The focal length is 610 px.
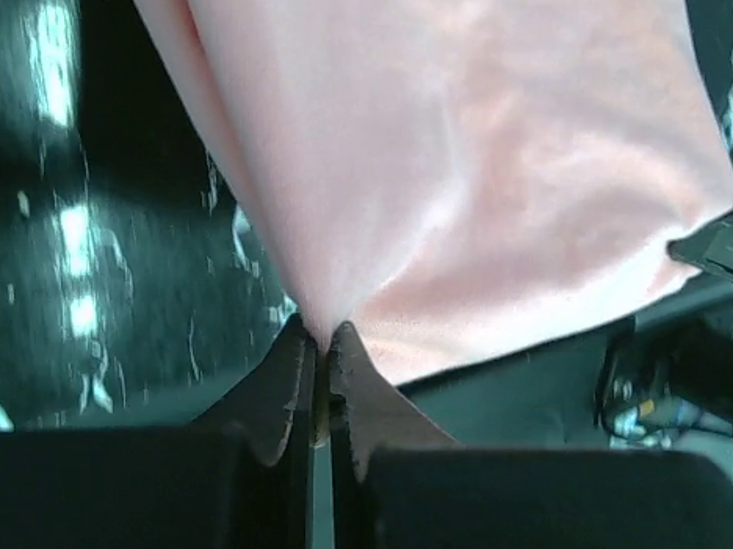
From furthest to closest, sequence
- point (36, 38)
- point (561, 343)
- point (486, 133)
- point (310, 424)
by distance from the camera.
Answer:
point (561, 343) → point (486, 133) → point (36, 38) → point (310, 424)

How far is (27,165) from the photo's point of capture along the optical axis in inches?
7.01

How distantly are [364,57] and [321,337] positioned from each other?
107 mm

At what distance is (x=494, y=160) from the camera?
0.226m

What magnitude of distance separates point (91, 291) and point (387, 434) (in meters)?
0.158

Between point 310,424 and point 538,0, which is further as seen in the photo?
point 538,0

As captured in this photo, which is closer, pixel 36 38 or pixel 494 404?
pixel 36 38

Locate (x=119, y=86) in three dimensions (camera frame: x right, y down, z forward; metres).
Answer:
(-0.078, -0.059, 0.186)

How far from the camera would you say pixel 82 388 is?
215mm

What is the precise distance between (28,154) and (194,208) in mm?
58

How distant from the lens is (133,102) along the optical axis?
19.1 centimetres

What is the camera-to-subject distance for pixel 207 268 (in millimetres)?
228

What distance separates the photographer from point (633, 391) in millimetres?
464

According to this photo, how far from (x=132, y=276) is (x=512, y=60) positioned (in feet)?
0.527

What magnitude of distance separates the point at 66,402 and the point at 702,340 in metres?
0.440

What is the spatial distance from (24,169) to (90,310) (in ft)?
0.174

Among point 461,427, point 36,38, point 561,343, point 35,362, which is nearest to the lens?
point 36,38

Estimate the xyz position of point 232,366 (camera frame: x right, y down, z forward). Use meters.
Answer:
(-0.055, 0.038, 0.251)

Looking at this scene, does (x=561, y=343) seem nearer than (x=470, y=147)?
No

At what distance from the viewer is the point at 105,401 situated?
0.729 ft

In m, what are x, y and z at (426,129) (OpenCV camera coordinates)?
(0.020, -0.050, 0.209)

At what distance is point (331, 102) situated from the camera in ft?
0.611

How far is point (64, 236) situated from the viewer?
19.3 centimetres
